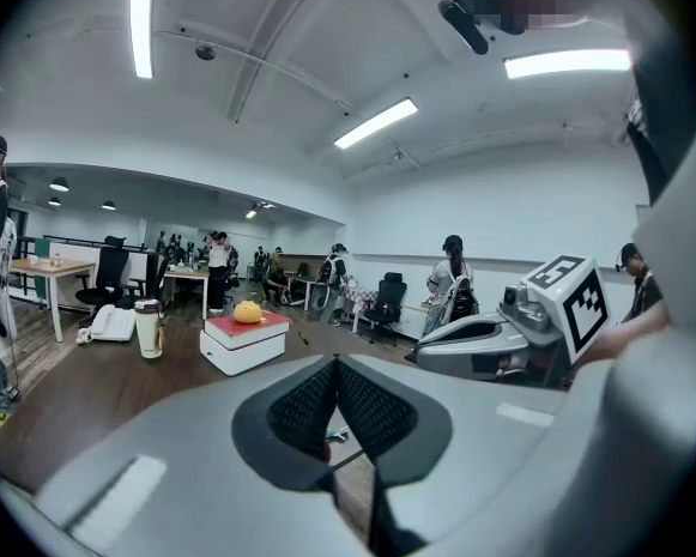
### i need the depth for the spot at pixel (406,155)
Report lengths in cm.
About 248.0 cm

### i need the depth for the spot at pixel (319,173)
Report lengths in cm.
About 334.8 cm

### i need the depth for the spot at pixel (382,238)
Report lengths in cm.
About 349.9 cm

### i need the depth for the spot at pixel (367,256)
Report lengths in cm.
About 382.0 cm

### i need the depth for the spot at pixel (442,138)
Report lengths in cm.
About 209.2 cm

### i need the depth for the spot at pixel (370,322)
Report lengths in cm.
About 365.0 cm

